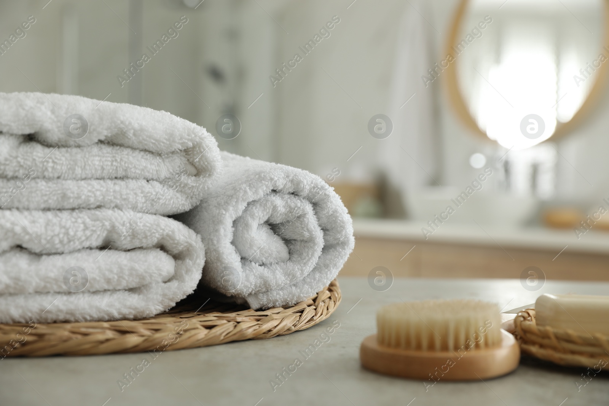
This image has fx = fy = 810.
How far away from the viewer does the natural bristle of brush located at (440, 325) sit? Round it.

0.51 meters

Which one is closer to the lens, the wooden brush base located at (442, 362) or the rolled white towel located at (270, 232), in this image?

The wooden brush base

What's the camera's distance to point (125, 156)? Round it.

0.60 meters

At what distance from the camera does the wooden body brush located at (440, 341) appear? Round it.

0.51 meters

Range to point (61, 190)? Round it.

0.58 meters

